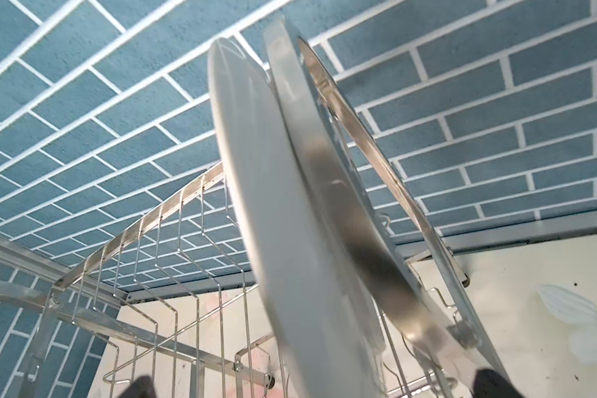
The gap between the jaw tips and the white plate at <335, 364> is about 1 cm.
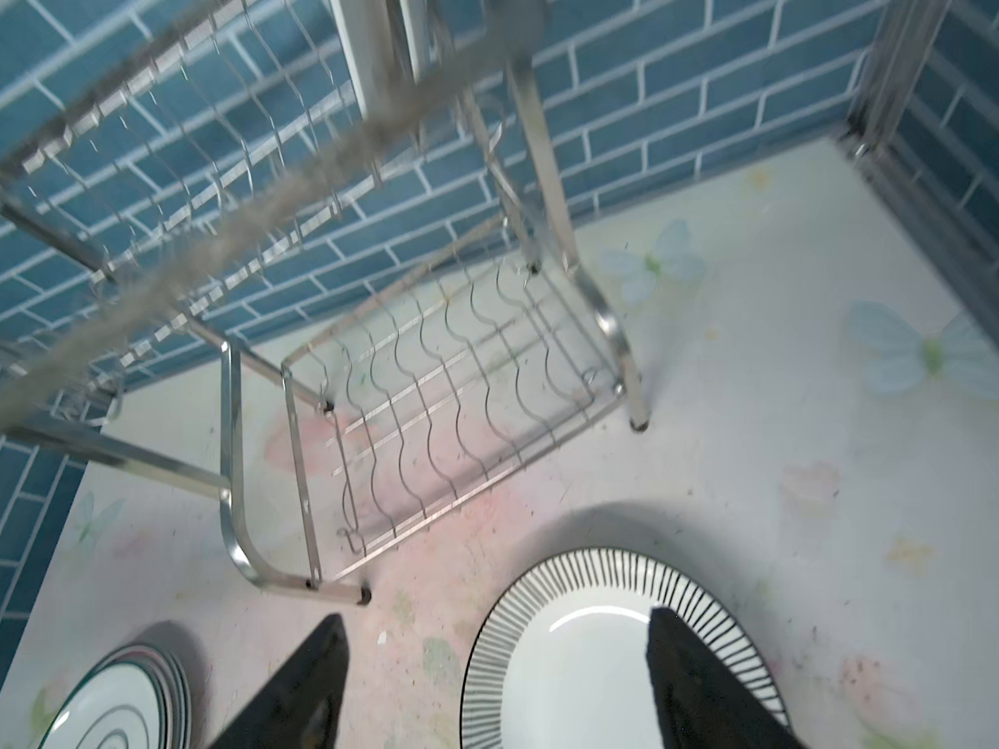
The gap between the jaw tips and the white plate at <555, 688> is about 28 cm.
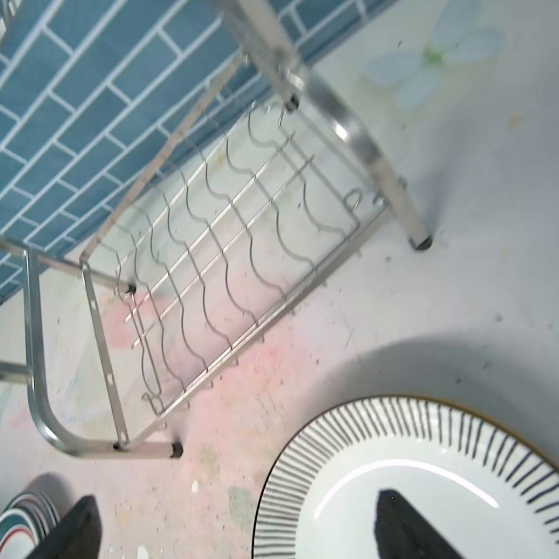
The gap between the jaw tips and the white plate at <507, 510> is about 20 cm.
